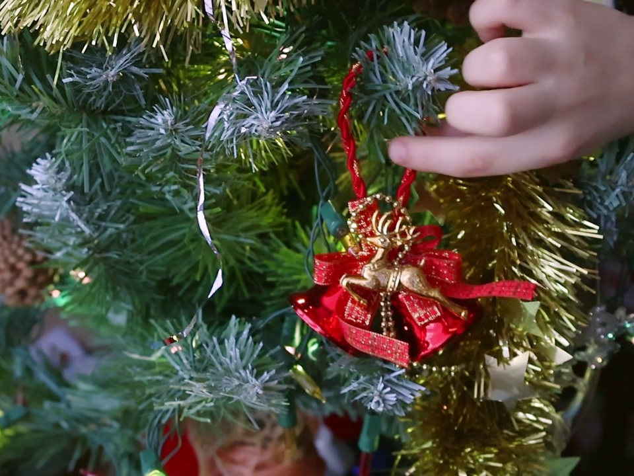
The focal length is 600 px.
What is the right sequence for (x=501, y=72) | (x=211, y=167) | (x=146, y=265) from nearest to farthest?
(x=501, y=72), (x=211, y=167), (x=146, y=265)

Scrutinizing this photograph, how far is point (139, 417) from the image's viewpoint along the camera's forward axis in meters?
0.55

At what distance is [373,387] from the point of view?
0.39 metres

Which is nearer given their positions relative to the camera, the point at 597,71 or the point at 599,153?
the point at 597,71

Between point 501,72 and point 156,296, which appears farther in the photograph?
point 156,296

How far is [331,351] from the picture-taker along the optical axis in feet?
1.42

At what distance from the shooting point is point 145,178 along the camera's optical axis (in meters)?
0.44

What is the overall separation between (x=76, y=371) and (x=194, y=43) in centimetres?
53

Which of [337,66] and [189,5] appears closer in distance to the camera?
[189,5]

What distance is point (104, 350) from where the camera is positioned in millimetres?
816

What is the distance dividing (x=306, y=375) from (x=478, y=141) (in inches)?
7.8

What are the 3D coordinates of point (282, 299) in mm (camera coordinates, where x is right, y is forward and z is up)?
(-29, 503, -51)

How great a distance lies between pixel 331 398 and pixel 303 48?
0.91ft

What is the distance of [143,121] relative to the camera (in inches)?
14.6

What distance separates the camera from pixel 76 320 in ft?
2.16

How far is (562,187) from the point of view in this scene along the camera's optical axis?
1.37 feet

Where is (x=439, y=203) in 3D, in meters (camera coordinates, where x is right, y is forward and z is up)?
(0.09, 0.46, 0.03)

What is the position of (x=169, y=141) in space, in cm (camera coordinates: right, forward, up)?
(-9, 37, 6)

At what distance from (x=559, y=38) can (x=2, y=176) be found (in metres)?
0.54

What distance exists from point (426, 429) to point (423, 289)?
13 centimetres

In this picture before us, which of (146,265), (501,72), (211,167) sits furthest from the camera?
(146,265)

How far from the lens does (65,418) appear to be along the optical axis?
63cm

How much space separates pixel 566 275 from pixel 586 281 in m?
0.12
